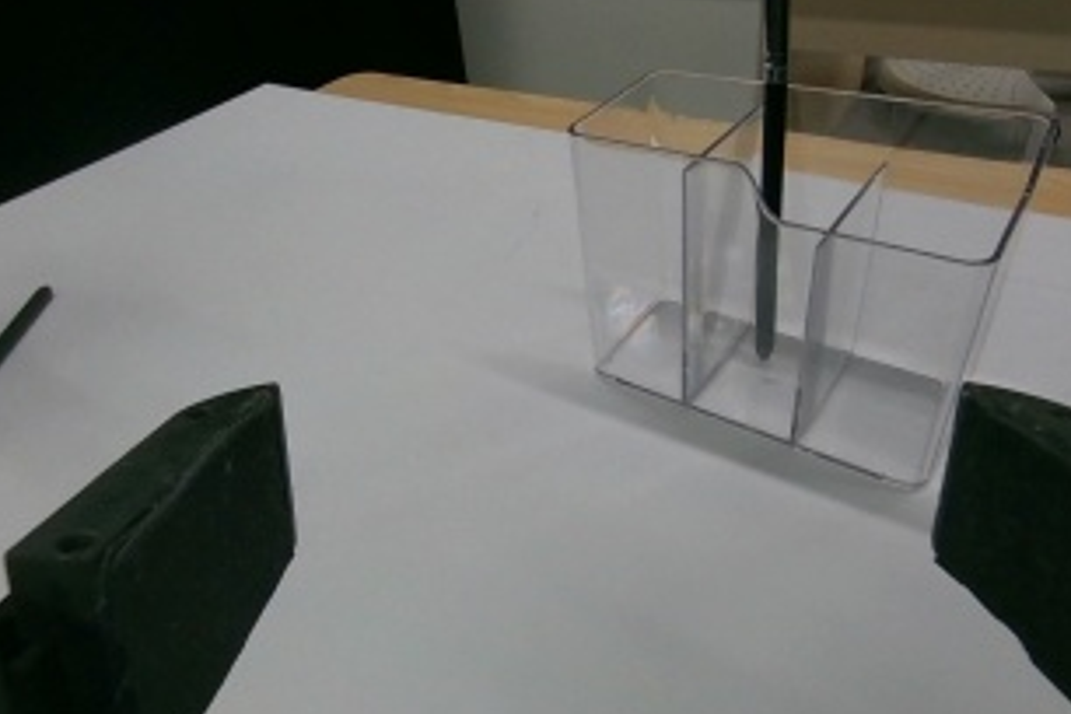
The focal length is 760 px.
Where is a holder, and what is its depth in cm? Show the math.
Position in the image: (908, 173)
Opposite edges: (576, 156), (987, 307)
Span in the image = √((987 − 576)² + (307 − 156)²) = 438 px
Physical span ≈ 12.5 cm
Distance from the camera = focal length × physical span / span in the image = 760 × 12.5 / 438 = 21.7 cm
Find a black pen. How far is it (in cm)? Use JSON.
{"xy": [778, 117], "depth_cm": 24.7}
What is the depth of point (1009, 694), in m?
0.189
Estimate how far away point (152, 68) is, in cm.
118.6
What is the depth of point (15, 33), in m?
1.008
